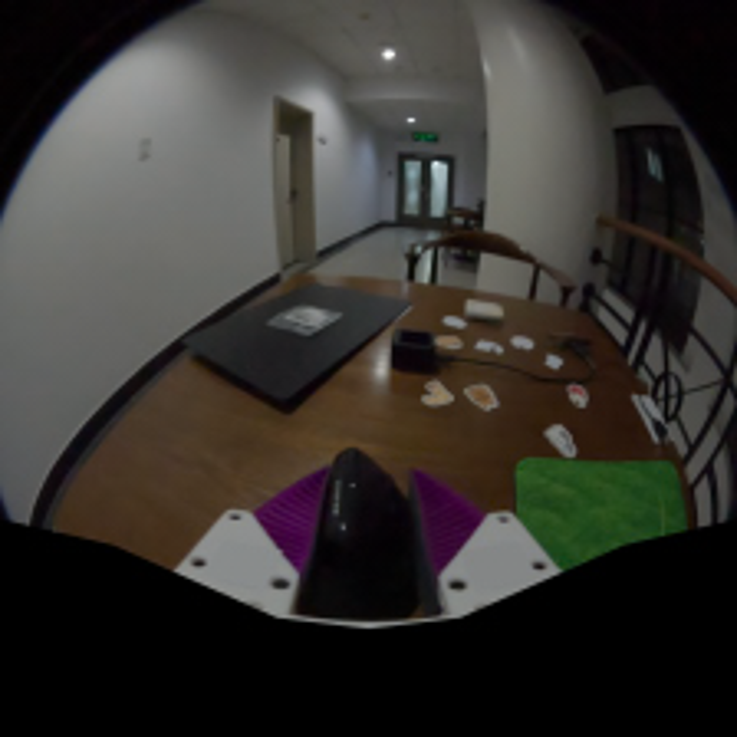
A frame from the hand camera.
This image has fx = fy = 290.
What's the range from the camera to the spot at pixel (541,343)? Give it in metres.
Maybe 0.40 metres.
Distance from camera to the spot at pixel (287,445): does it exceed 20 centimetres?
yes
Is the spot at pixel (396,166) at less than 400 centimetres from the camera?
no
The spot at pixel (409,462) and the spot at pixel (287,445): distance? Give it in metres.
Just about 0.10 metres.
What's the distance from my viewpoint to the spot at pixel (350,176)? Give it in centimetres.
393 centimetres, roughly.
